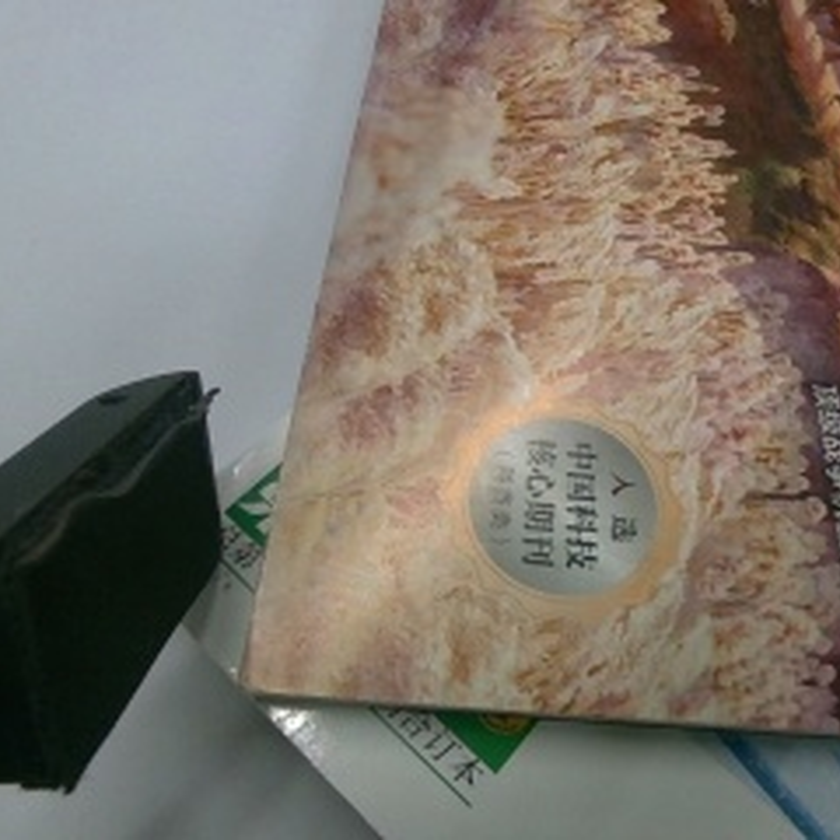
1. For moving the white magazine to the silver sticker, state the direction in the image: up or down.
up
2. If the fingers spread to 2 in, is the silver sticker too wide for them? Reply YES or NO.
NO
